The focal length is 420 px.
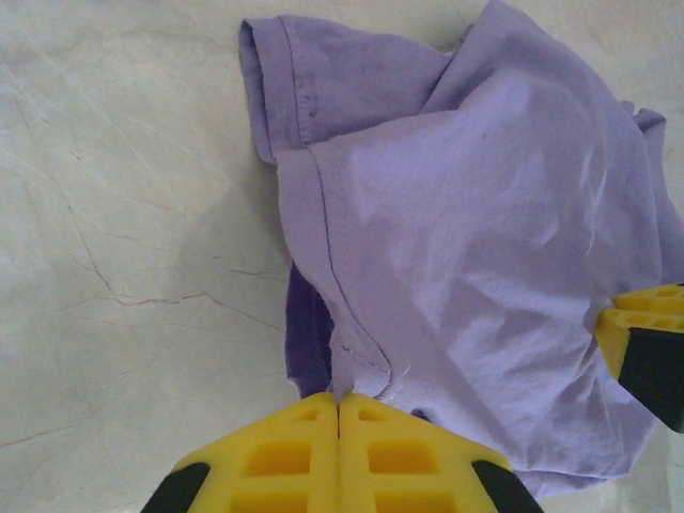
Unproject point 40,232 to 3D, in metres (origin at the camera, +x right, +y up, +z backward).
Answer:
(-0.112, 0.010, -0.157)

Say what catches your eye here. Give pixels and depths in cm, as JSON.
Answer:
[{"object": "t-shirt", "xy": [470, 214], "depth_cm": 21.3}]

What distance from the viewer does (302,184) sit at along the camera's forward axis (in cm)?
14.0

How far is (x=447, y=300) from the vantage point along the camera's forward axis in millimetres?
203

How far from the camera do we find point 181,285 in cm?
18.3

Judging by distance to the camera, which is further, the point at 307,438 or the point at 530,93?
the point at 530,93

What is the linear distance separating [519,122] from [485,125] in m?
0.026

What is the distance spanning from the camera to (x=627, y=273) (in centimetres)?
28.2

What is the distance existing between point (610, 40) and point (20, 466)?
55.1 cm

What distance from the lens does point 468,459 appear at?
63 mm

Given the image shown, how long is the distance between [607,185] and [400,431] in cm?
27.9

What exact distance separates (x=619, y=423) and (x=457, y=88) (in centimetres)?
24.1

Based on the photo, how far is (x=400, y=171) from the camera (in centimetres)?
18.3

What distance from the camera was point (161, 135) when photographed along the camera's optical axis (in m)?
0.182

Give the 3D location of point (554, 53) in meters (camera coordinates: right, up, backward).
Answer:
(0.128, 0.120, -0.244)

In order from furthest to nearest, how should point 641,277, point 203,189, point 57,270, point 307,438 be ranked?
point 641,277, point 203,189, point 57,270, point 307,438

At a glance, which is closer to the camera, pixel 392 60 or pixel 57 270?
pixel 57 270

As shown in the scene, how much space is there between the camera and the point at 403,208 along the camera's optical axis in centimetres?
18.5
